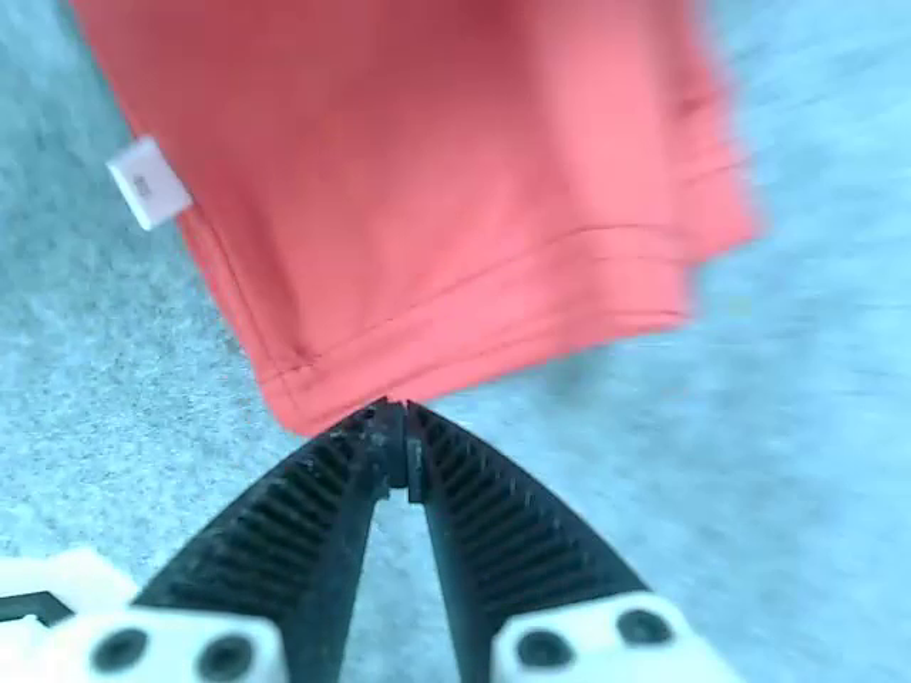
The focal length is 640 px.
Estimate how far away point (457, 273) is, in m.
0.19
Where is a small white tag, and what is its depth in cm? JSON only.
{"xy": [145, 184], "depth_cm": 17.6}
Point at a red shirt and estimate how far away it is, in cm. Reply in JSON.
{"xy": [429, 187], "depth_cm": 18.4}
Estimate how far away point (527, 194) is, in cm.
18.2
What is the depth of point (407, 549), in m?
0.22
